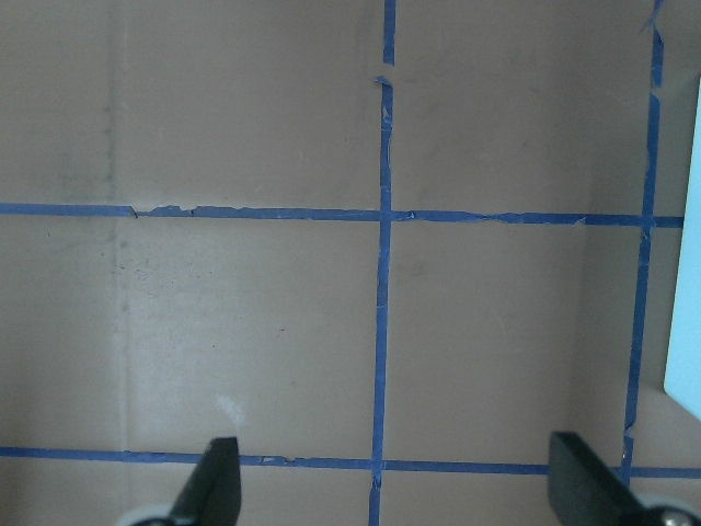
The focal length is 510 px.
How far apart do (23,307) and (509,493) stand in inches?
19.78

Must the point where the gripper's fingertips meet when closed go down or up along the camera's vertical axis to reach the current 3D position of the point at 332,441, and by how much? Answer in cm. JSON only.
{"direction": "down", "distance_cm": 11.6}

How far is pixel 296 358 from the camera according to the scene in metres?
0.482

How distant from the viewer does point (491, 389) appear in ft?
1.572

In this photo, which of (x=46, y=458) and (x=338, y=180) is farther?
(x=46, y=458)

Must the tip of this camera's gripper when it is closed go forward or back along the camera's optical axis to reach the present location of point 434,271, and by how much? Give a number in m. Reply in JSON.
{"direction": "forward", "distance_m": 0.309}

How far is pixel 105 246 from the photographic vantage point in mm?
475

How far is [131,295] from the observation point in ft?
1.573

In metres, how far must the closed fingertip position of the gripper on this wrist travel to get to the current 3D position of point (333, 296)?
0.317

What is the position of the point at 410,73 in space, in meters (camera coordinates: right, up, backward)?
(0.047, 0.165, -0.450)

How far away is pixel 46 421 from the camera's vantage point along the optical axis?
49.6cm

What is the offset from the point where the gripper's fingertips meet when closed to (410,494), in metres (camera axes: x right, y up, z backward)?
(0.041, -0.169, -0.333)

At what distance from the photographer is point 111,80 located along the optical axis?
458mm

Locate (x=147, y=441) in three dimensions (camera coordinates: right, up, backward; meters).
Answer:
(-0.206, -0.178, -0.495)

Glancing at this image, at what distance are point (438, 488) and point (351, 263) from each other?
0.772 feet

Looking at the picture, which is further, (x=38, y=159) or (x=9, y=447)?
(x=9, y=447)

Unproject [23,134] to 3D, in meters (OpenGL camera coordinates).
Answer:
(-0.308, 0.116, -0.466)

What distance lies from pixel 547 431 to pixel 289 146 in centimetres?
36.1

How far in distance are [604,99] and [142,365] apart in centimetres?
49.2

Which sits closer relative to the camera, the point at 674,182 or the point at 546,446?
the point at 674,182

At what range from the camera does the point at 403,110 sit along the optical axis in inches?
17.86

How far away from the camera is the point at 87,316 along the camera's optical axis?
1.584 ft

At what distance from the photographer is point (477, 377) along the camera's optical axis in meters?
0.478

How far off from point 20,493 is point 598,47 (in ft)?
2.290

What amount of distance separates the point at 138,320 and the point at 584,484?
0.446 meters
